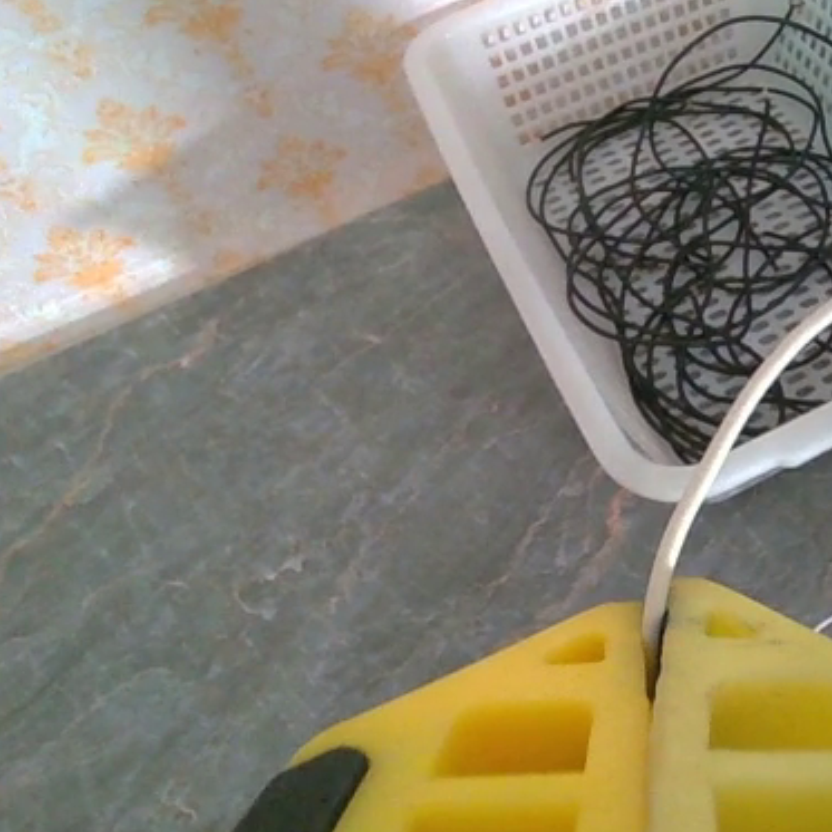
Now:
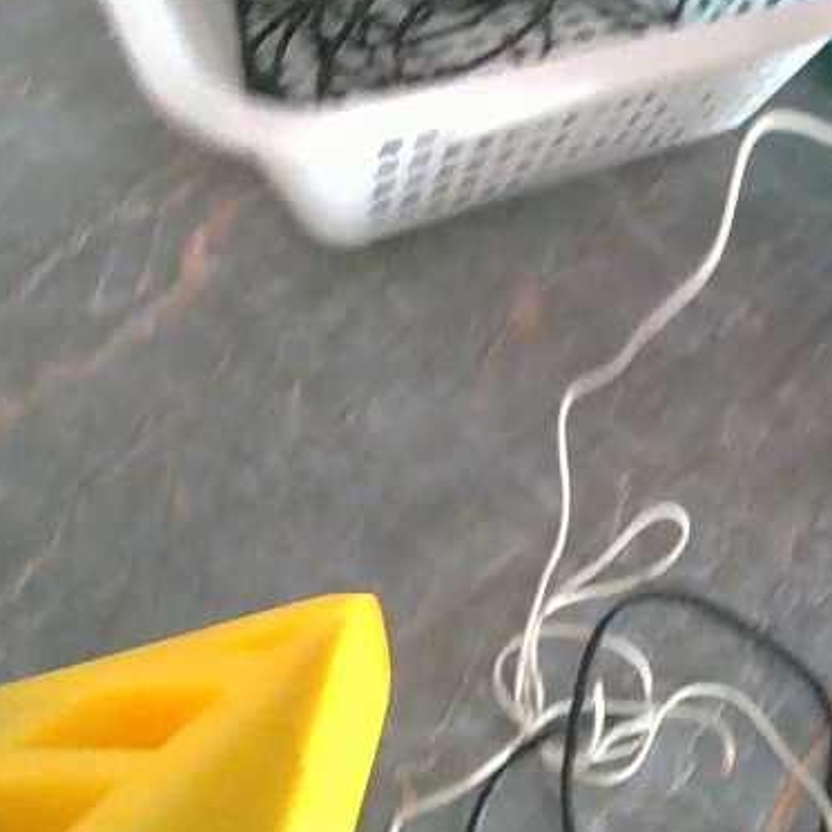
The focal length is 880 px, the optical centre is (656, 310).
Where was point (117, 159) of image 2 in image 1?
[557, 450]
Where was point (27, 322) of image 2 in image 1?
[524, 578]
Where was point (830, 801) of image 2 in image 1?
out of view
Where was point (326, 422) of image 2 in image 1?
hidden
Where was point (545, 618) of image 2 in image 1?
out of view
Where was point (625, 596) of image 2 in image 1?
out of view
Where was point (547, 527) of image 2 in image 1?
out of view
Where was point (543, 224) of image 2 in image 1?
out of view
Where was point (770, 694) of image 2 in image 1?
out of view
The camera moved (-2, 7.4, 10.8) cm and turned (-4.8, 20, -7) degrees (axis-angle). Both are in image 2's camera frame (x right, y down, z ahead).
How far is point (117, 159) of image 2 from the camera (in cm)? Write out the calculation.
Match in image 1: (557, 450)
Lens distortion: small
Corrected for the turn = (557, 450) rotated by (4.8, -20, 7) degrees = (208, 351)
Disparity in y = 351 - 159 = 192 px
Pixels from centre = 351 - 310 = 41 px
Depth = (focal length * move down - pixels from centre * move ahead) / disparity = (880 * 7.4 - 41 * 10.8) / 192 = (6512 - 442.8) / 192 = 6069.2 / 192 = 31.6 cm
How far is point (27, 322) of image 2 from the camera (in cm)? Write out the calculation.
Match in image 1: (524, 578)
Lens distortion: small
Corrected for the turn = (524, 578) rotated by (4.8, -20, 7) degrees = (153, 488)
Disparity in y = 488 - 322 = 166 px
Pixels from centre = 488 - 310 = 178 px
Depth = (focal length * move down - pixels from centre * move ahead) / disparity = (880 * 7.4 - 178 * 10.8) / 166 = (6512 - 1922.4) / 166 = 4589.6 / 166 = 27.6 cm
